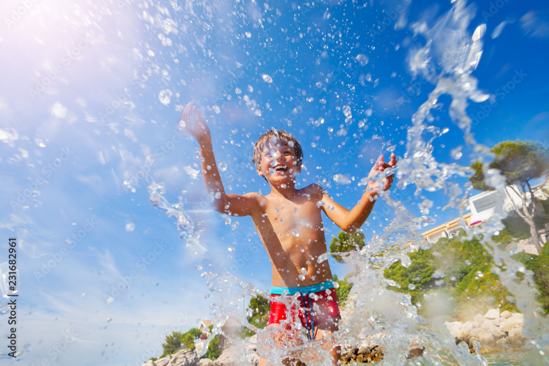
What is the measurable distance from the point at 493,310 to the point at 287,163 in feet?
36.6

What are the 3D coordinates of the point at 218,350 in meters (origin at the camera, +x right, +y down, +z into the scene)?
(-4.12, 12.39, 17.72)

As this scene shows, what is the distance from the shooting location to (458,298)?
11102 mm

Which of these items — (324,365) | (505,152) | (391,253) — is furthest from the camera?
(505,152)

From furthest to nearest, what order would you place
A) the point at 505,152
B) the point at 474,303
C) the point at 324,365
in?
the point at 505,152
the point at 474,303
the point at 324,365

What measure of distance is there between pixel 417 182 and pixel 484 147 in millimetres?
692

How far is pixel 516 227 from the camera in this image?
433 inches

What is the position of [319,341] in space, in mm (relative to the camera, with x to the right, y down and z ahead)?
(442, 1547, 2334)

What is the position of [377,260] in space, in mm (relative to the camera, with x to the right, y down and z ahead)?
(1333, 1004, 3084)

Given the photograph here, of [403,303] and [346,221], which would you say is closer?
[346,221]

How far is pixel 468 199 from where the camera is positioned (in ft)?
8.34

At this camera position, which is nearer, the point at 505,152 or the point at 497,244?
the point at 497,244

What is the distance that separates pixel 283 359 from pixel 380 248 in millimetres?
1699

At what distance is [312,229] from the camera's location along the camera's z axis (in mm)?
2652

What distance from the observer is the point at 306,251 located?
2521 millimetres

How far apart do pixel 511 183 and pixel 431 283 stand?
693 centimetres

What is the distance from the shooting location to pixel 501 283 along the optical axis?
33.2 feet

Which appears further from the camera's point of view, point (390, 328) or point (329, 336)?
point (390, 328)

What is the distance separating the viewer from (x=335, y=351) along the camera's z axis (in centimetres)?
226

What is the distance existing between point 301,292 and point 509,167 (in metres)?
17.1

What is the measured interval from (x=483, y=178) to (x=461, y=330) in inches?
412

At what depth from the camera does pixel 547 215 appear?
11.1 m

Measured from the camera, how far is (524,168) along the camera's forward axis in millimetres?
11508
